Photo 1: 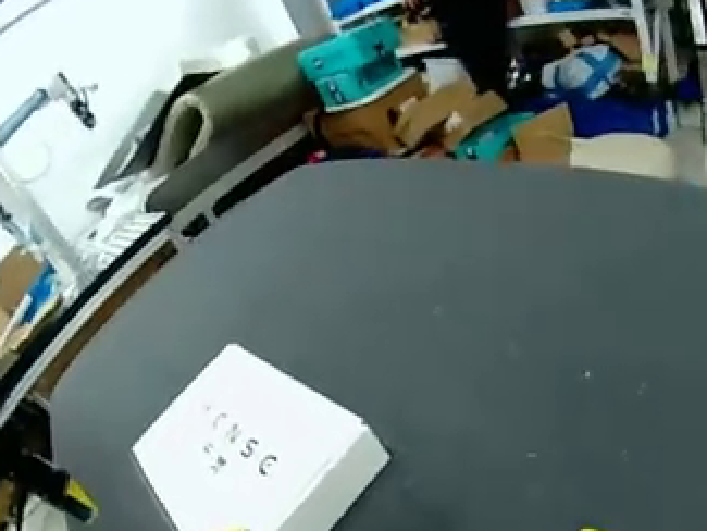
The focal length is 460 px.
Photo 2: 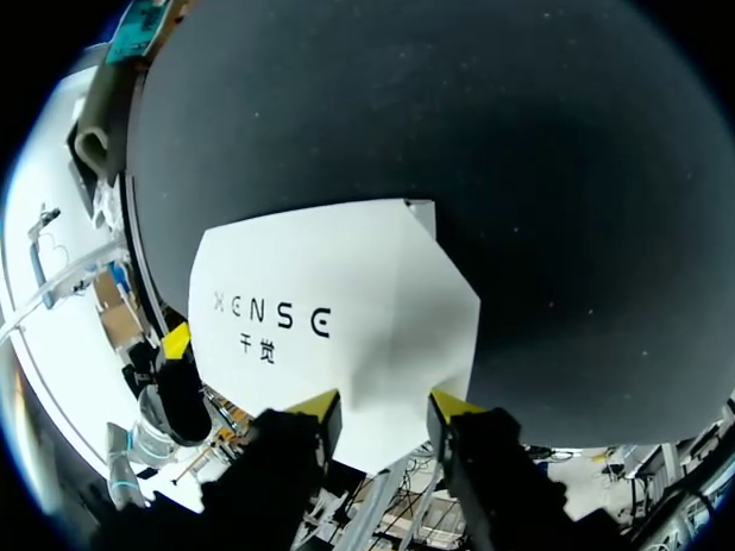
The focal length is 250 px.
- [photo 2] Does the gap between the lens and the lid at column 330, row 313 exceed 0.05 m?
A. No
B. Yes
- B
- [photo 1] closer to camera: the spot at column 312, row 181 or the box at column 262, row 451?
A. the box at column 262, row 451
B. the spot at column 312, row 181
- A
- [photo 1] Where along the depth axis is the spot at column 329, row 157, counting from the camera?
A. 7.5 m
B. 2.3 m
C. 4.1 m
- B
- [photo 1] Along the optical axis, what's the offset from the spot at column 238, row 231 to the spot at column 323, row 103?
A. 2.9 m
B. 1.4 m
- B
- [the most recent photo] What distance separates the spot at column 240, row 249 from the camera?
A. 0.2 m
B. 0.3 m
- A
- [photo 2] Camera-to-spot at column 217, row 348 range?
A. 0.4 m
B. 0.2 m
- B
